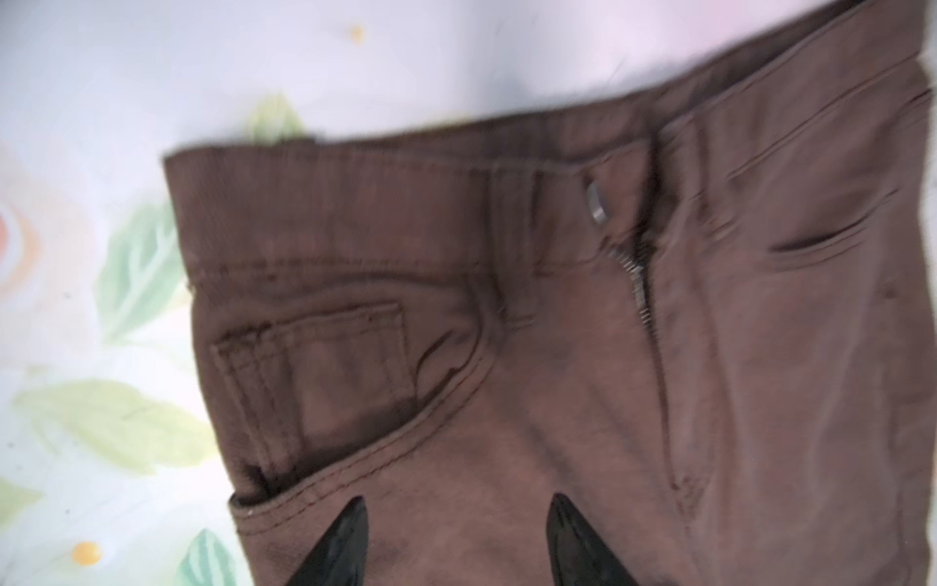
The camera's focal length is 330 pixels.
1. Which vertical direction in the frame moves the gripper toward the partly open zip at column 641, row 283?
up
2. To avoid the partly open zip at column 641, row 283, does the gripper go right or left?
left
3. Up or down: which image direction moves the gripper toward the button at column 597, row 203?
up
